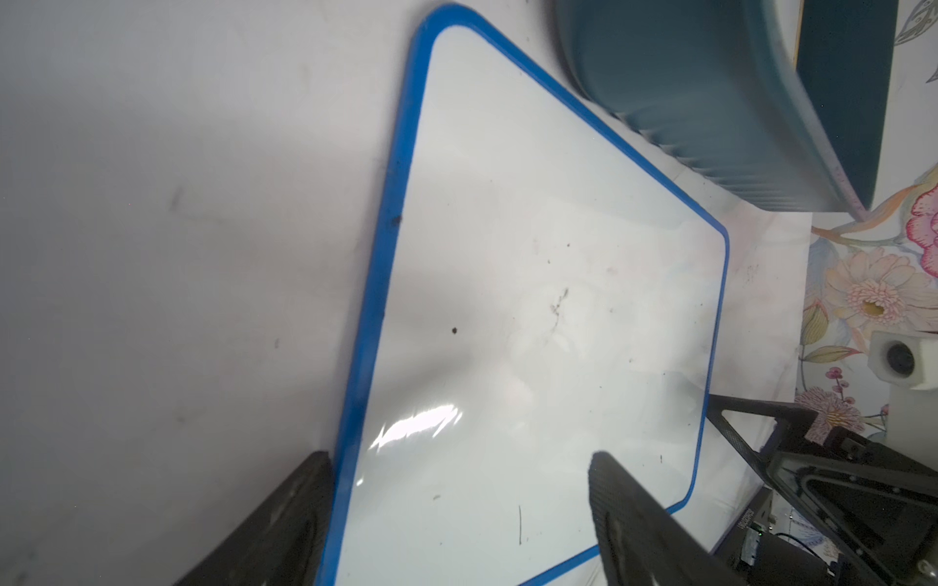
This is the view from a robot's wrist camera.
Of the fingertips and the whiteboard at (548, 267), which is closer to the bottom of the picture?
the fingertips

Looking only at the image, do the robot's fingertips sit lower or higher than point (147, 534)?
higher

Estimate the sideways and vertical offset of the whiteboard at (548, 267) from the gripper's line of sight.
right: 3.7 centimetres / up: 2.9 centimetres

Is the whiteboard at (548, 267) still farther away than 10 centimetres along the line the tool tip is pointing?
no

